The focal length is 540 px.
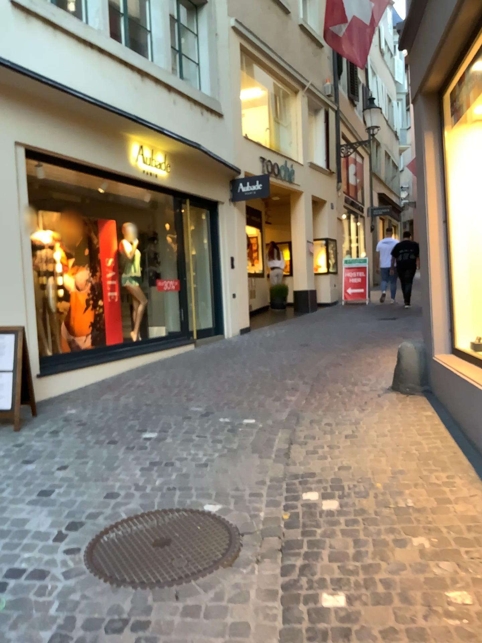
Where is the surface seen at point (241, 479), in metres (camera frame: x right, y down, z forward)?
(0.01, 1.00, 3.27)

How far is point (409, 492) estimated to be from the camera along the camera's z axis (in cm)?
293

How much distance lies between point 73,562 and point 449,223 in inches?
150

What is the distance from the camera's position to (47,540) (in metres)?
2.62

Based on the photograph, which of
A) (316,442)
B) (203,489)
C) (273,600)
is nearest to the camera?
(273,600)

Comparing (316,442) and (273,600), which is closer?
(273,600)

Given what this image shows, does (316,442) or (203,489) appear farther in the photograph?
(316,442)

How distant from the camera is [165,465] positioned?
11.5 feet

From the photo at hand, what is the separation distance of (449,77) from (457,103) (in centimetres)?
20

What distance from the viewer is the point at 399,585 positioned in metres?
2.14

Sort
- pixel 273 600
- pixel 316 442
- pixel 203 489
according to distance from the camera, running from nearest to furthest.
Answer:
pixel 273 600 < pixel 203 489 < pixel 316 442

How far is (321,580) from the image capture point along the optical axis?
222 cm

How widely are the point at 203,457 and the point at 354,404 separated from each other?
1.64 metres

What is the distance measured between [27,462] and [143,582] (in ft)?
5.50

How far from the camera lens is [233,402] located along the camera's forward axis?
4996mm

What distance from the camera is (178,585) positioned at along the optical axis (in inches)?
87.8

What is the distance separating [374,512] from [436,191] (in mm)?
3017

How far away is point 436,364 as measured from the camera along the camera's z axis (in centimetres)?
440

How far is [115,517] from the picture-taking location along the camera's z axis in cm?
283

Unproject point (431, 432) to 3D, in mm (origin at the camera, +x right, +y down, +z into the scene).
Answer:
(1366, 837, 3852)

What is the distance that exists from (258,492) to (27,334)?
2.55m

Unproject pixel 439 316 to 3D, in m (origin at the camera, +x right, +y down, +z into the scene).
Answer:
(1.74, 0.02, 4.73)
